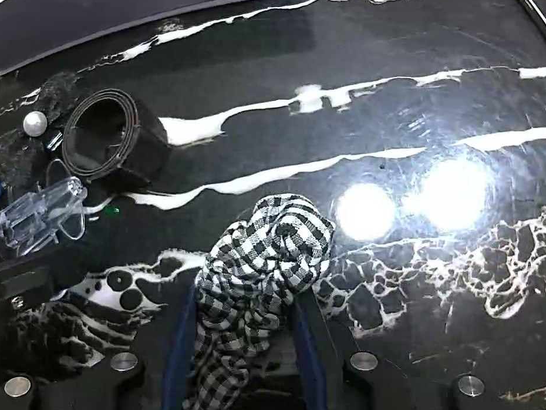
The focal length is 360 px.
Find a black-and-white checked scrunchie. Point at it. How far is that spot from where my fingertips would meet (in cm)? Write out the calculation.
Where the fingertips would meet: at (248, 296), depth ≈ 12.9 cm
Black-and-white checked scrunchie: at (269, 258), depth ≈ 10.5 cm
Forward = object depth − fingertip depth = 10.5 − 12.9 = -2.4 cm
Right of the fingertips ≈ 0.6 cm
Down from the fingertips ≈ -1.8 cm
Total distance = √(forward² + right² + down²) = √((-2.4)² + 0.6² + (-1.8)²) = 3.1 cm
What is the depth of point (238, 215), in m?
0.143
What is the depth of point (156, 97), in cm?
16.7
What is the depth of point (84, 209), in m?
0.166
